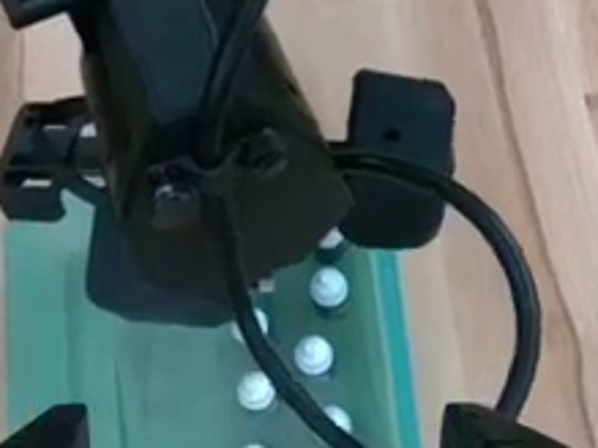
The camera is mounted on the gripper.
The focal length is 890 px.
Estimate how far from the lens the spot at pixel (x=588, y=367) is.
Somewhere near 444 millimeters.
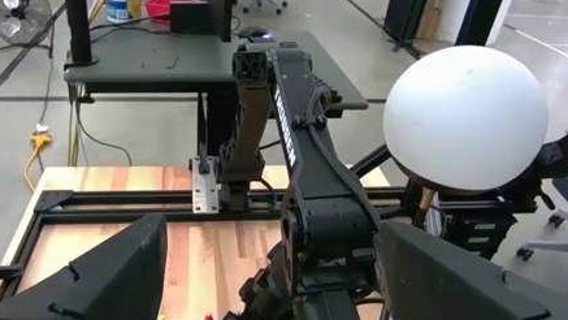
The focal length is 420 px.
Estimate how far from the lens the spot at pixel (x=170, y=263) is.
Somewhere near 712 millimeters.
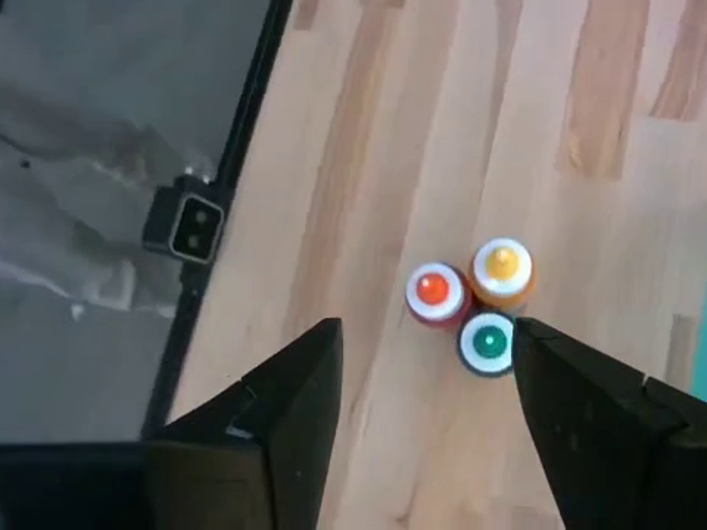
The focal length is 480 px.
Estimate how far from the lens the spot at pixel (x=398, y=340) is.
Somewhere near 326 millimeters.
